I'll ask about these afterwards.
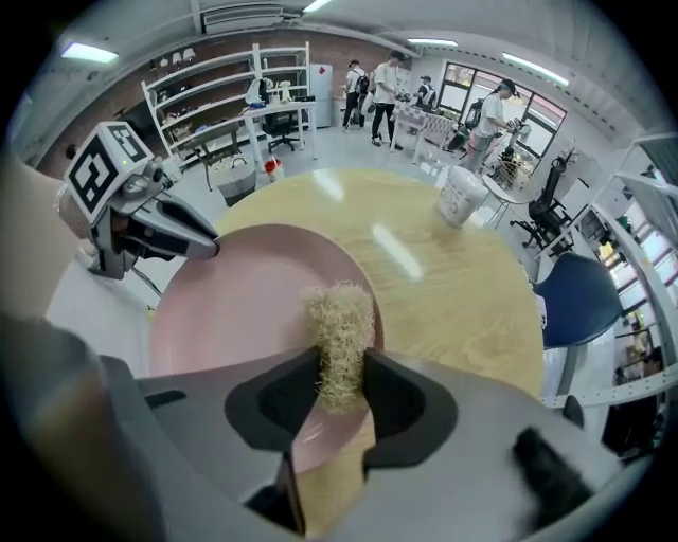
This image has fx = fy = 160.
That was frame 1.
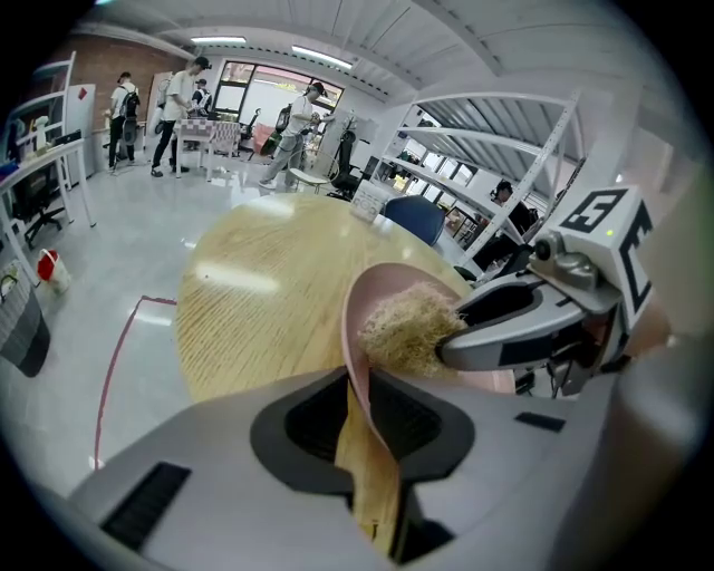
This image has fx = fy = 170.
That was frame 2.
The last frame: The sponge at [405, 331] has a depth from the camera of 12 centimetres.
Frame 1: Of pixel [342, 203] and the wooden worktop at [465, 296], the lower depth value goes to the wooden worktop at [465, 296].
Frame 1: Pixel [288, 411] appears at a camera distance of 7 centimetres.
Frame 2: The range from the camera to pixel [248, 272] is 15 centimetres.
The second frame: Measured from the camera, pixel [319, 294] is 17 centimetres away.
